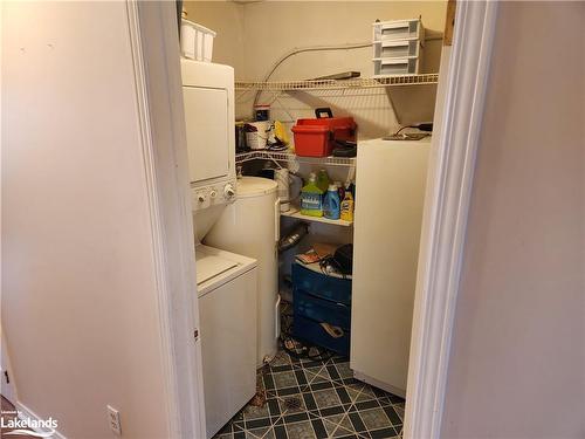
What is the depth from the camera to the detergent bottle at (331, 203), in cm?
236.1
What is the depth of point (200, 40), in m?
1.632
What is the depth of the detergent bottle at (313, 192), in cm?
243.8
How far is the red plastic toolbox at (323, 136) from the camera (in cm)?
222.1
